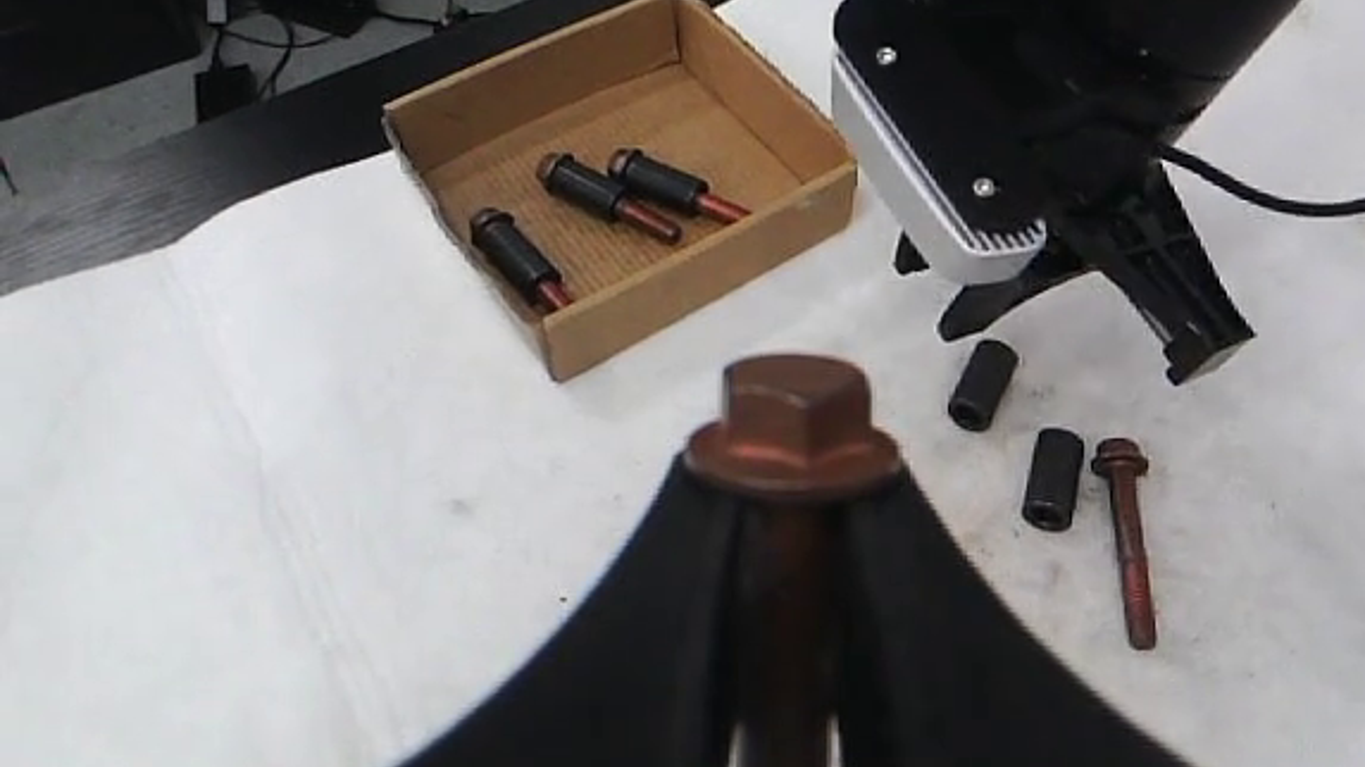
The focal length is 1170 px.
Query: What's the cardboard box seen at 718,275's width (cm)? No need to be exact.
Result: ~16 cm
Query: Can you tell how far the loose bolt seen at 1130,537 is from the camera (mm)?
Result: ~411 mm
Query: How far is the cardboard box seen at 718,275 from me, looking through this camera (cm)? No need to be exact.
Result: ~48 cm
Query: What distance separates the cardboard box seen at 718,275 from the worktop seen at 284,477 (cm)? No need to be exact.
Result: ~18 cm
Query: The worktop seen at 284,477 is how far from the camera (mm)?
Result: ~441 mm
